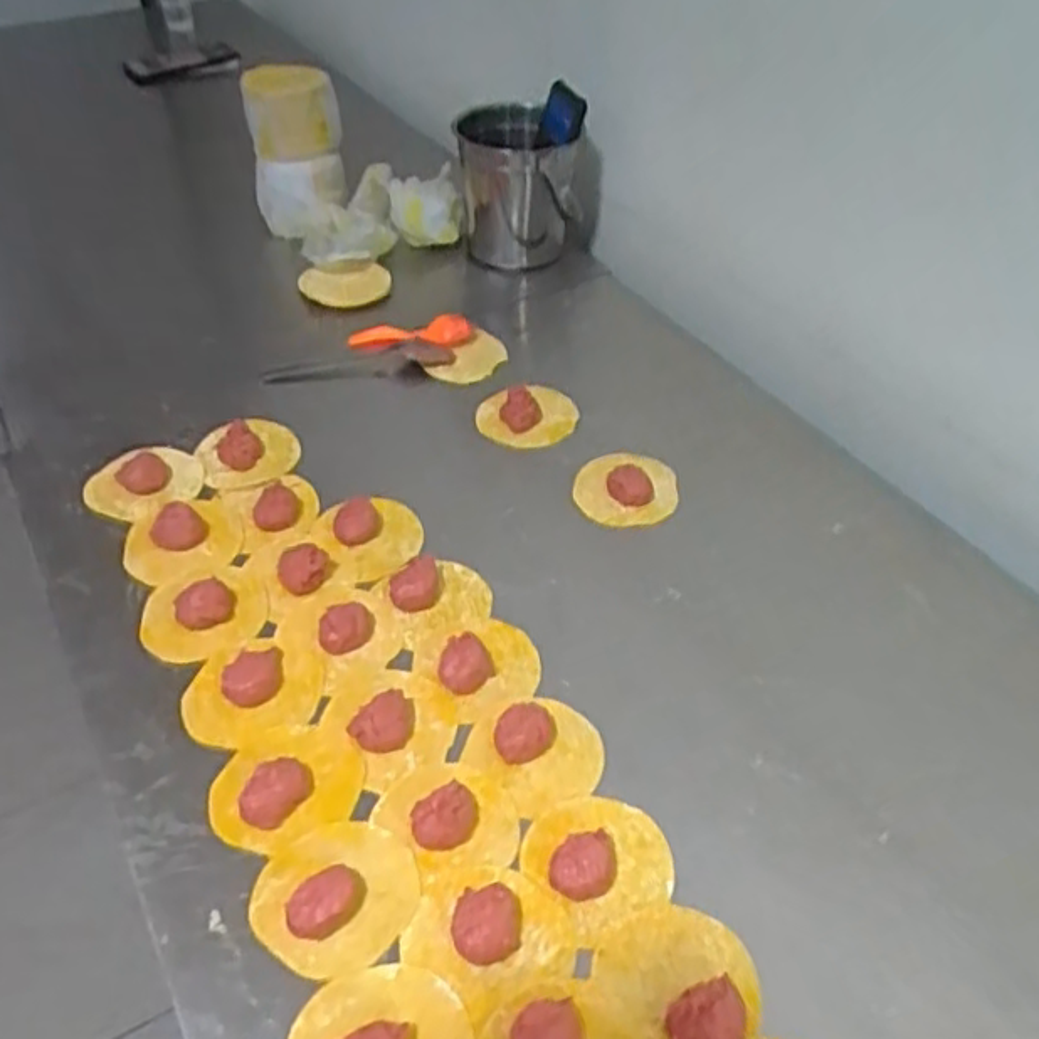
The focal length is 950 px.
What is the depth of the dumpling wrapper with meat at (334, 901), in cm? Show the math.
Edge pixels: (248, 901), (418, 901)
Real size ≈ 9.0 cm
Size in the image = 418 − 248 = 170 px
Distance from the camera = focal length × real size / size in the image = 950 × 9.0 / 170 = 50.3 cm
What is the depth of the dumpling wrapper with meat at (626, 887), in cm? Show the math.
Edge pixels: (544, 898), (660, 829)
Real size ≈ 7.4 cm
Size in the image = √((660 − 544)² + (898 − 829)²) = 135 px
Distance from the camera = focal length × real size / size in the image = 950 × 7.4 / 135 = 52.1 cm
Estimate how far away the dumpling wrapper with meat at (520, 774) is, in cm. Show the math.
Edge pixels: (496, 702), (591, 793)
Real size ≈ 7.9 cm
Size in the image = √((591 − 496)² + (793 − 702)²) = 132 px
Distance from the camera = focal length × real size / size in the image = 950 × 7.9 / 132 = 56.9 cm
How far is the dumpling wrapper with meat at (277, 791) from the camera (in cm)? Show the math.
Edge pixels: (209, 789), (362, 789)
Real size ≈ 8.8 cm
Size in the image = 362 − 209 = 153 px
Distance from the camera = focal length × real size / size in the image = 950 × 8.8 / 153 = 54.6 cm
